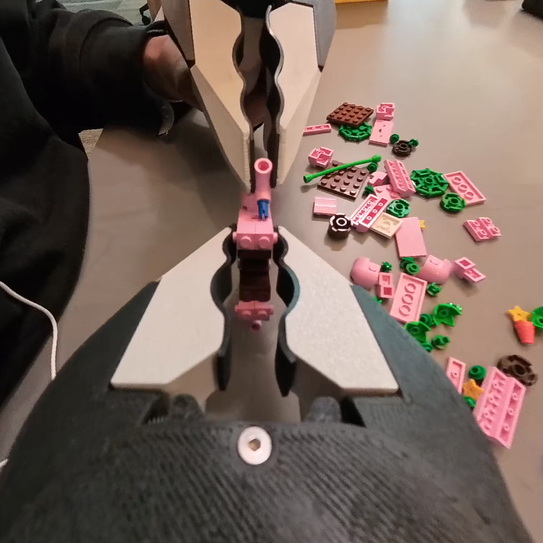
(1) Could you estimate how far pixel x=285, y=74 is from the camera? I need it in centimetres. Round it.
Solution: 13 centimetres
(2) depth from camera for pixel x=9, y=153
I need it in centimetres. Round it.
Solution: 19 centimetres
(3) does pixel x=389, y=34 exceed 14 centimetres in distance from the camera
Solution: yes
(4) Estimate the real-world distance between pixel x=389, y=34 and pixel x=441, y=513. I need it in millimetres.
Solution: 465 millimetres
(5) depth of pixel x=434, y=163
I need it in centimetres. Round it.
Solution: 24 centimetres
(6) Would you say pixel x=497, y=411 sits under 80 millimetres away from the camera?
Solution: no
